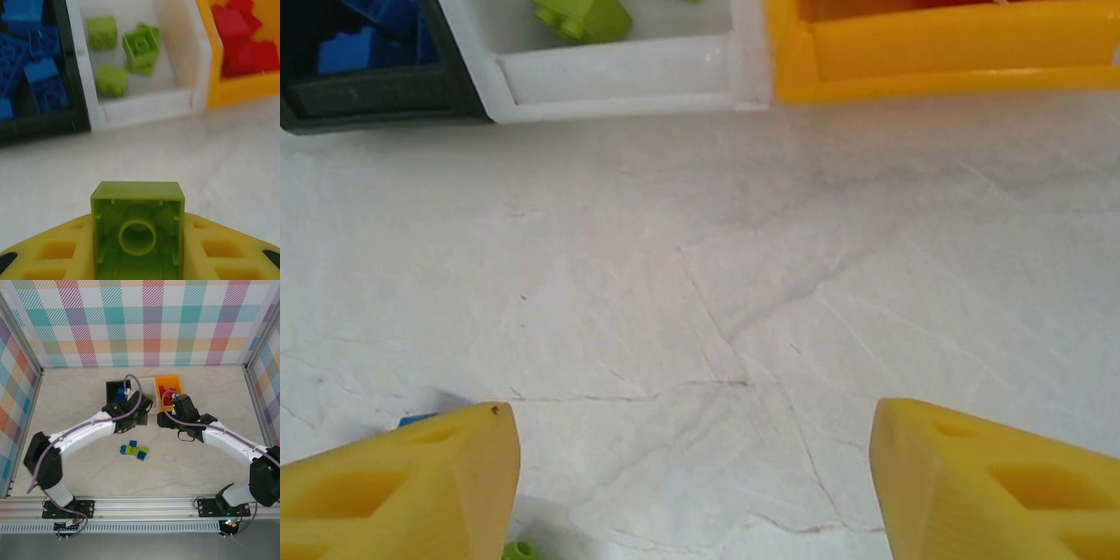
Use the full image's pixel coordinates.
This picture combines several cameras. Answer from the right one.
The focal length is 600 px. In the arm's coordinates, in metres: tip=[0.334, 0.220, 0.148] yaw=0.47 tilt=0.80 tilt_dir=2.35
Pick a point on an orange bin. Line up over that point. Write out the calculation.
Orange bin: at (965, 55)
Going straight down, the gripper lands at: (800, 404)
Error right in the image ≈ 0.063 m
Error up in the image ≈ 0.105 m
Image right, in the arm's axes = (cos(yaw), sin(yaw)) = (cos(0.47), sin(0.47)) = (0.892, 0.453)
Image up, in the arm's axes = (-sin(yaw), cos(yaw)) = (-0.453, 0.892)
Move = error right × image right + error up × image up = 0.063 × (0.892, 0.453) + 0.105 × (-0.453, 0.892) = (0.009, 0.122) m
Goal = tip + move = (0.334, 0.220) + (0.009, 0.122) = (0.343, 0.342) m
Length of the move = √(0.009² + 0.122²) = 0.122 m
Lined up already (within 0.02 m)? 0.122 ≥ 0.02, so no
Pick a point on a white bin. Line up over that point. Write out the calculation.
White bin: at (616, 85)
Going straight down, the gripper lands at: (800, 404)
Error right in the image ≈ -0.057 m
Error up in the image ≈ 0.116 m
Image right, in the arm's axes = (cos(yaw), sin(yaw)) = (cos(0.47), sin(0.47)) = (0.892, 0.453)
Image up, in the arm's axes = (-sin(yaw), cos(yaw)) = (-0.453, 0.892)
Move = error right × image right + error up × image up = -0.057 × (0.892, 0.453) + 0.116 × (-0.453, 0.892) = (-0.103, 0.078) m
Goal = tip + move = (0.334, 0.220) + (-0.103, 0.078) = (0.231, 0.298) m
Length of the move = √((-0.103)² + 0.078²) = 0.129 m
Lined up already (within 0.02 m)? 0.129 ≥ 0.02, so no
